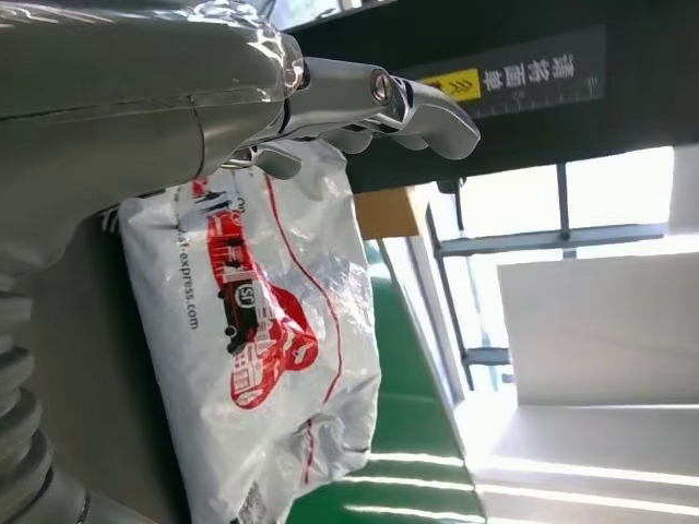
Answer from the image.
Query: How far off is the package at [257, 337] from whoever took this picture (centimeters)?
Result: 29.8 cm
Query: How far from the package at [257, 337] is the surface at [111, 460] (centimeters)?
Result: 10.4 cm
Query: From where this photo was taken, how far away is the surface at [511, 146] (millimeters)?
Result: 341 mm
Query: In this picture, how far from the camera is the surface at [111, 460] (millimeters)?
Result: 263 mm
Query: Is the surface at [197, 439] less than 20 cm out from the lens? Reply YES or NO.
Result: NO
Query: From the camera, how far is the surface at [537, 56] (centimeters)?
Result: 30.4 cm
